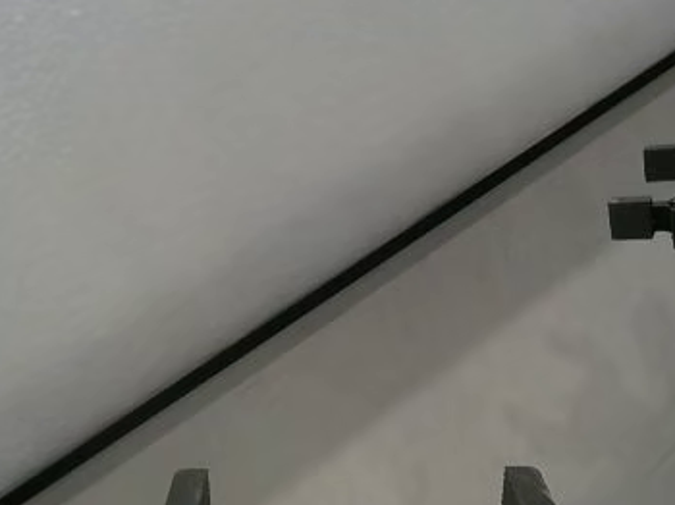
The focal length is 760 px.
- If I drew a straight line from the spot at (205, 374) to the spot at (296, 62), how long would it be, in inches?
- They're about 8.4 inches apart.
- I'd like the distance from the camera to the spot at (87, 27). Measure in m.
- About 0.436 metres.
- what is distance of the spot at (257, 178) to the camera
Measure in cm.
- 49.6 centimetres from the camera.
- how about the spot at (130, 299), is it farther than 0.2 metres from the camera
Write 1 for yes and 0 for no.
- 1
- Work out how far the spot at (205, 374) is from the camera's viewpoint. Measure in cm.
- Somewhere near 49.2 centimetres.
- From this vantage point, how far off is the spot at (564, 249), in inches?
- It's about 25.4 inches away.
